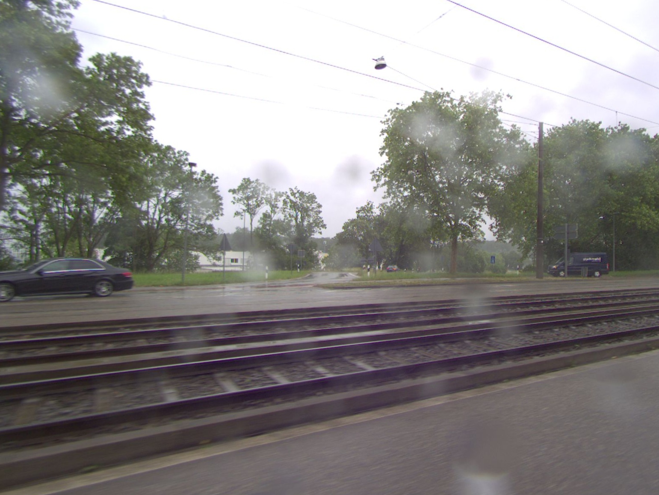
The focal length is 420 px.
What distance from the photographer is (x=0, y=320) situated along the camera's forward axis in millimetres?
9215

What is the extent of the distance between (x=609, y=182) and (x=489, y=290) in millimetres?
43979

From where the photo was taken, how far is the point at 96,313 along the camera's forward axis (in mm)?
10401

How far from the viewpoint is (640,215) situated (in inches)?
1619

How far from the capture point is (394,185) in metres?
32.4

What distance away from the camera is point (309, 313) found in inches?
393

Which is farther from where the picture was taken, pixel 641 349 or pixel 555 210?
pixel 555 210

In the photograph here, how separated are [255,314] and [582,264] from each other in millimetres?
33048

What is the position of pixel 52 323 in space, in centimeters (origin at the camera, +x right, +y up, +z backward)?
(-523, -139, -844)

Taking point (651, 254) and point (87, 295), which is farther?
point (651, 254)

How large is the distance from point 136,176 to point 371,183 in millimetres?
19994

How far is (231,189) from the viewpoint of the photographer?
70718mm

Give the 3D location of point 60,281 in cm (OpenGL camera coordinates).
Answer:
(-951, -115, -1581)

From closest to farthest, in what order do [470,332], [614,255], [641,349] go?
1. [641,349]
2. [470,332]
3. [614,255]

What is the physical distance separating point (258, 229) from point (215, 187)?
57.3ft

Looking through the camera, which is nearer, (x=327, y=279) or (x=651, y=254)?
(x=327, y=279)

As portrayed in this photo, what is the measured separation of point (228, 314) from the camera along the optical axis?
9.85 metres

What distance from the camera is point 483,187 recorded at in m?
32.0

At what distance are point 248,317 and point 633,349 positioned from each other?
24.9ft

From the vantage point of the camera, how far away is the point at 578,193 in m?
44.0

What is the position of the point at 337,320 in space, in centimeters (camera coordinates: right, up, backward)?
(19, -165, -997)

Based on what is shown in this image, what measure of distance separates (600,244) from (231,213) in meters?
56.7

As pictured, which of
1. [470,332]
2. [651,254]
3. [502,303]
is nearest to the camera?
[470,332]
